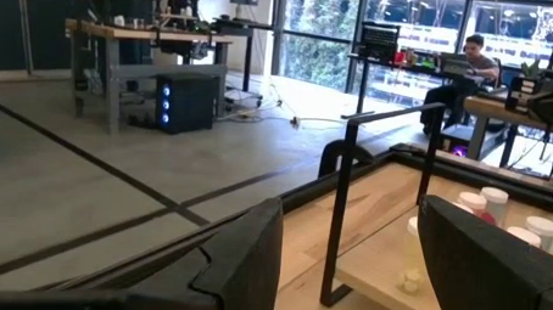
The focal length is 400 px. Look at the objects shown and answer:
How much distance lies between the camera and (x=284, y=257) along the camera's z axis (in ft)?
1.42

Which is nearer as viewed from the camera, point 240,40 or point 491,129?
point 491,129

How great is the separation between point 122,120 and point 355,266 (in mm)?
3295

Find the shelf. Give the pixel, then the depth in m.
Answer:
(406, 299), 0.314 m

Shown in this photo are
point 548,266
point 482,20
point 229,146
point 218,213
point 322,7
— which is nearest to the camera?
point 548,266

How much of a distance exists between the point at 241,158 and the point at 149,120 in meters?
0.99

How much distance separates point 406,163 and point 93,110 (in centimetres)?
335.5

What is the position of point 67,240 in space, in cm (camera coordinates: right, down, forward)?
(-86.7, 35.5, 173.8)

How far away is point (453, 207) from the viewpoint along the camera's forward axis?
9.3cm

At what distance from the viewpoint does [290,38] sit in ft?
15.52

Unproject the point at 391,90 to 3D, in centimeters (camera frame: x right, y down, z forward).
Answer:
(115.8, -64.8, 385.0)

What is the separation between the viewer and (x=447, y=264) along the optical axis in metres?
0.08

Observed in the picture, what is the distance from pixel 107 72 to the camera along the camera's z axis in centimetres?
281.2

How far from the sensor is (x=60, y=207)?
199.8cm

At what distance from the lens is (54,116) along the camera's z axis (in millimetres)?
3303

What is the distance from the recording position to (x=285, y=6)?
4.69 metres

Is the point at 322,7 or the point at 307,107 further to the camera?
the point at 322,7

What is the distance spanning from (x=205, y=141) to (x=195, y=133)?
0.825 ft
